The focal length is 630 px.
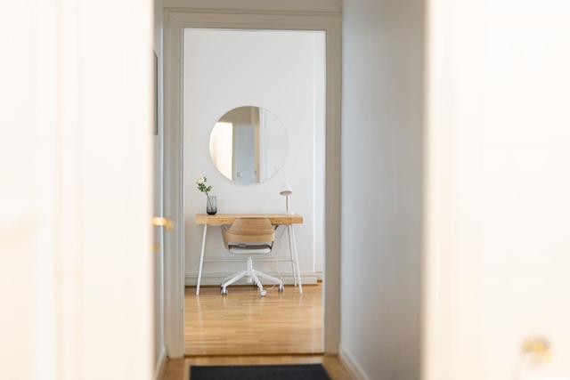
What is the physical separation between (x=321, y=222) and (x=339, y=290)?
109 inches

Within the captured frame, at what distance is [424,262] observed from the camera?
1.30 metres

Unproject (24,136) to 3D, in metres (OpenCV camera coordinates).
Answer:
(-0.42, -0.09, 1.03)

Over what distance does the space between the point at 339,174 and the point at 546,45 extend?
2.66 metres

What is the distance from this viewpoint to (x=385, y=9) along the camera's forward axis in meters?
2.88

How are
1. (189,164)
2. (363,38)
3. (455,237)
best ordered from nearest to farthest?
1. (455,237)
2. (363,38)
3. (189,164)

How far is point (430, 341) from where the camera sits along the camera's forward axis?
127cm

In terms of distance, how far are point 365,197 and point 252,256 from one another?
142 inches

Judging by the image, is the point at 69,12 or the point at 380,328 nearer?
the point at 69,12

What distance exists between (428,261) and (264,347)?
10.2ft

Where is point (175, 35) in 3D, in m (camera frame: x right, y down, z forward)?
(-0.67, -0.95, 3.86)

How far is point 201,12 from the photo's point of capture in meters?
3.86

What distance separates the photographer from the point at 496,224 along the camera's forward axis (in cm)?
127

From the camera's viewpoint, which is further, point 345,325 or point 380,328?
point 345,325

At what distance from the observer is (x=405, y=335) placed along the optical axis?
8.34 ft

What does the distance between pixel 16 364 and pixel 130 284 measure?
0.78 ft

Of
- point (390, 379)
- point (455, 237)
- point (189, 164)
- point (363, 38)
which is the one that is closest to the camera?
point (455, 237)

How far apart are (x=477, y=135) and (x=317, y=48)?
5.74m

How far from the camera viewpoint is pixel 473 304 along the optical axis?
4.11 ft

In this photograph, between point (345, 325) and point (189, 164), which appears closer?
point (345, 325)

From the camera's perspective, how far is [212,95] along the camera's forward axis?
6.61 m

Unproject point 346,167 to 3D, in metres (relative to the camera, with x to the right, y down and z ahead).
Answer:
(0.37, -0.13, 3.73)

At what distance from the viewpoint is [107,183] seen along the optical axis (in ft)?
3.77
